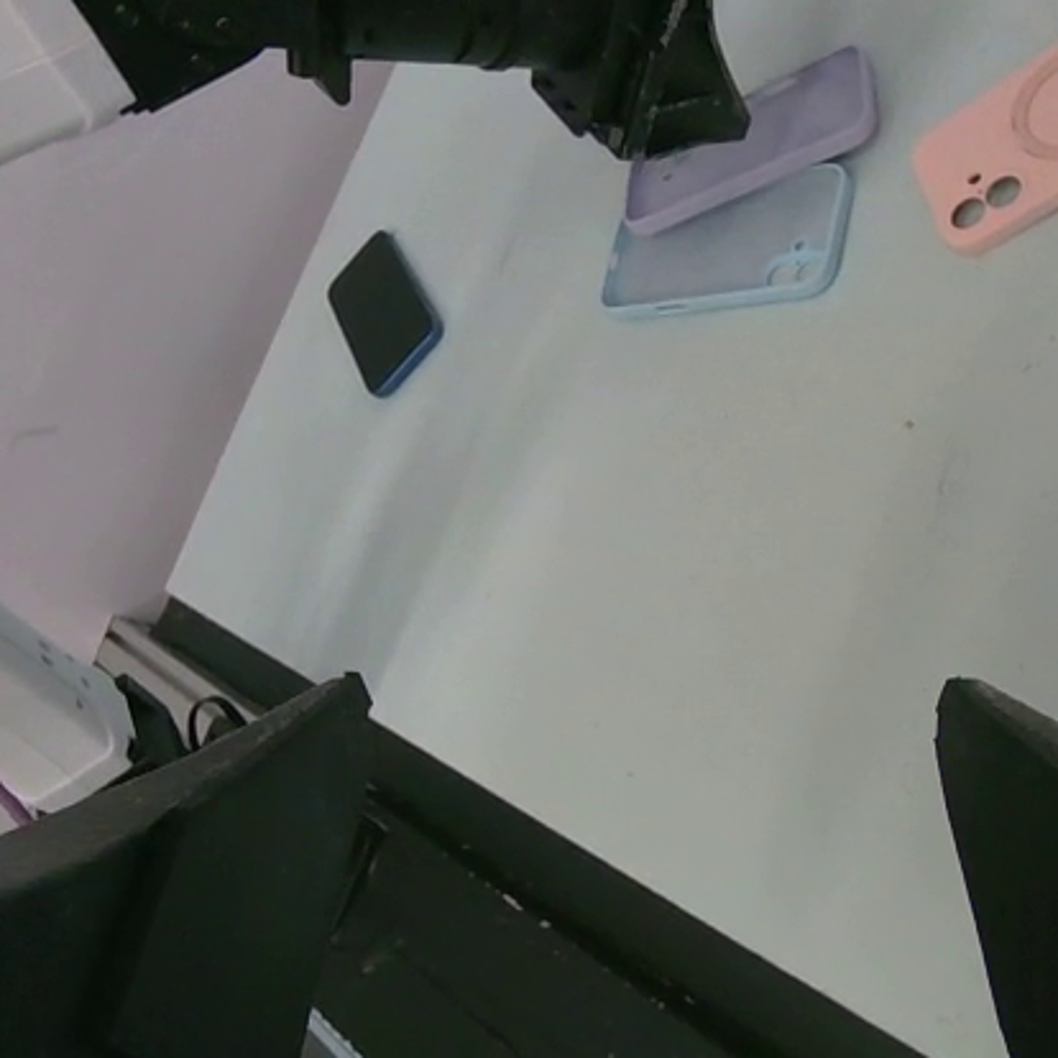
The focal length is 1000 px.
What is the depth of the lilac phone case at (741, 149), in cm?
56.0
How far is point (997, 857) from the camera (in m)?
0.120
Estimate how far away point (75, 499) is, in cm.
78.9
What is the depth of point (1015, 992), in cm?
11.5
